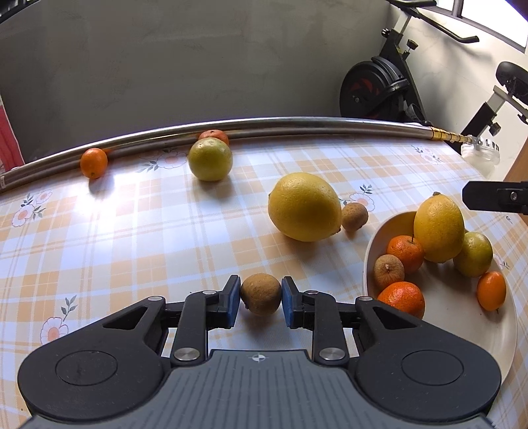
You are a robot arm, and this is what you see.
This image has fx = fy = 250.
Q1. Which way in the image would the green-yellow fruit at [439, 221] need to slide to cover the lemon at [303, 204], right or left?
A1. left

Q2. With x counting up from the image's left edge, would assigning the brown round fruit at [261, 291]'s x to the green-yellow fruit at [439, 221] by mistake give an x that is too large or too small?
A2. too small

Q3. Counting pixel rows from the top of the image, which of the brown round fruit at [261, 291] or the green-yellow fruit at [439, 221] has the lower row index?
A3. the green-yellow fruit

